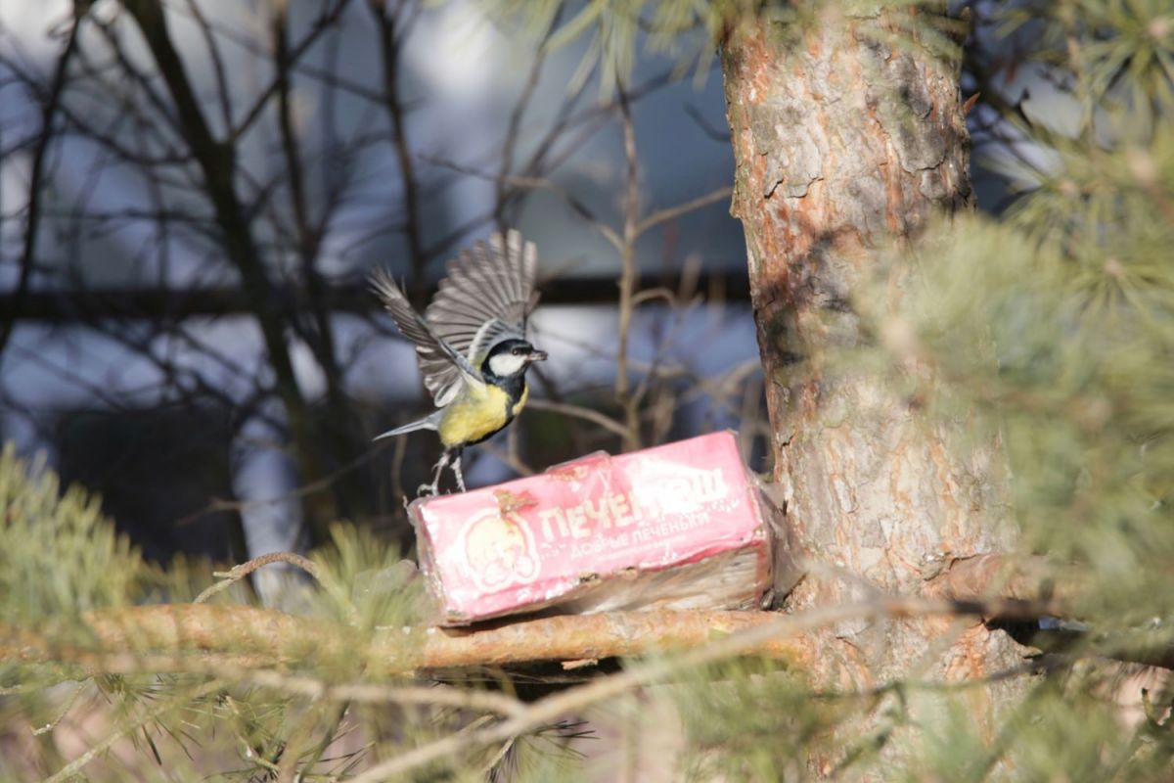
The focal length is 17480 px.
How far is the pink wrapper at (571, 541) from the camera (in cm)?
1045.0
